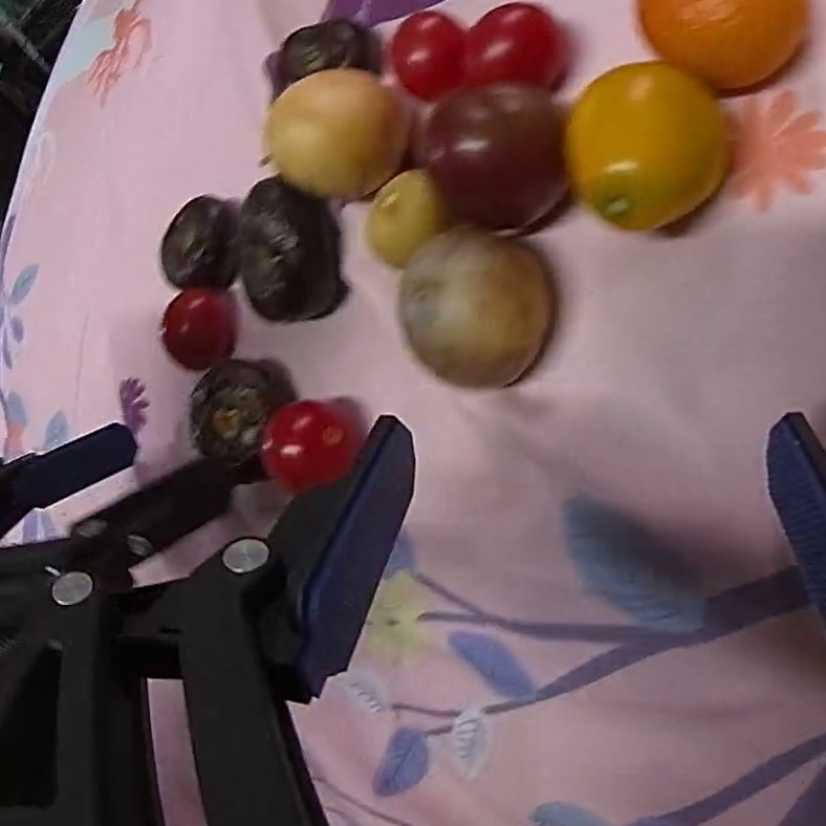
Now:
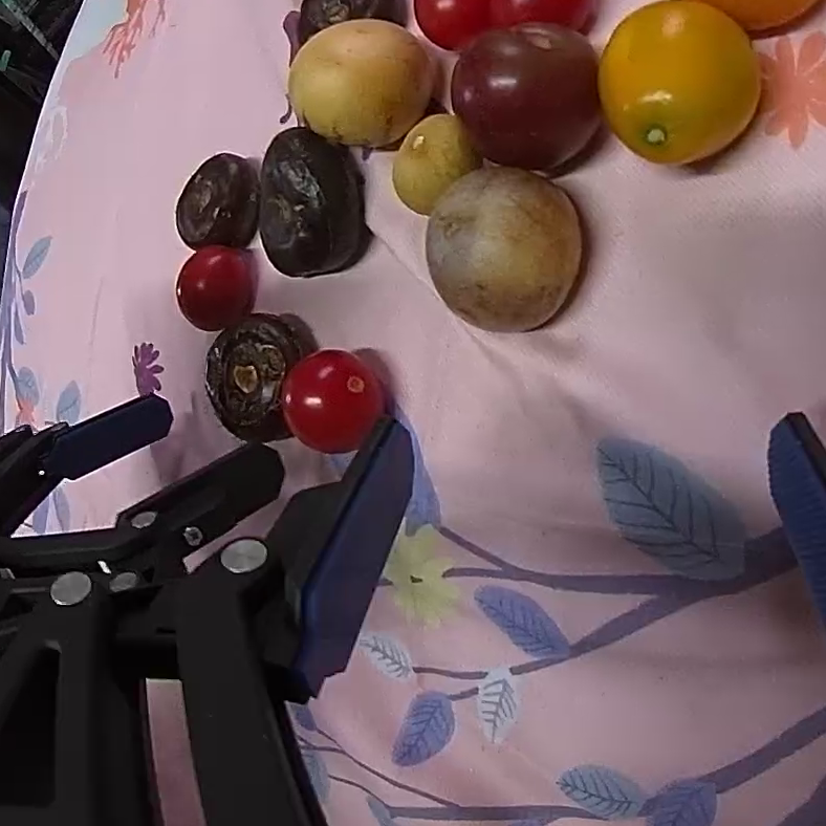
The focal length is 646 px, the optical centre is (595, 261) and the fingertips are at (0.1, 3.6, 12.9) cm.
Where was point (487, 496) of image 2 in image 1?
[459, 546]
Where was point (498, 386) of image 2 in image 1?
[468, 442]
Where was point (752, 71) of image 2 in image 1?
[718, 136]
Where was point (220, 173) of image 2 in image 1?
[201, 216]
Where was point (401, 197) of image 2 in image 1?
[376, 251]
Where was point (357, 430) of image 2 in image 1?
[335, 473]
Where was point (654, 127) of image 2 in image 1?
[619, 197]
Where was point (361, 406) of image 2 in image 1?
[337, 455]
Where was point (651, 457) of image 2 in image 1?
[614, 515]
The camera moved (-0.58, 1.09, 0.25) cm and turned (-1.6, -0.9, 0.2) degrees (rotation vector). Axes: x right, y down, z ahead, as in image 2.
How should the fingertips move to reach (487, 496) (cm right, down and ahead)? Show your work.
Match in image 1: (459, 546)
Lens distortion: too large to triangulate
Depth by eye: about 16.3 cm
Right of the camera: about -2.9 cm
Down from the camera: about 6.3 cm
Offset = (right, down, depth) - fingertips = (-2.9, 6.3, 16.3) - (0.1, 3.6, 12.9) = (-3.0, 2.7, 3.4) cm
Between the fingers? no
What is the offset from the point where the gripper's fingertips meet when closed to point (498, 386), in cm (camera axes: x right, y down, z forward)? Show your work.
Match in image 1: (468, 442)
Lens distortion: too large to triangulate
Depth by eye: about 16.8 cm
Right of the camera = (x - centre x) * depth / focal length = (498 - 595) * 16.8 / 646 = -2.5 cm
Down from the camera = (y - centre y) * depth / focal length = (386 - 261) * 16.8 / 646 = 3.3 cm
Offset = (right, down, depth) - fingertips = (-2.5, 3.3, 16.8) - (0.1, 3.6, 12.9) = (-2.6, -0.3, 3.9) cm
Between the fingers? no
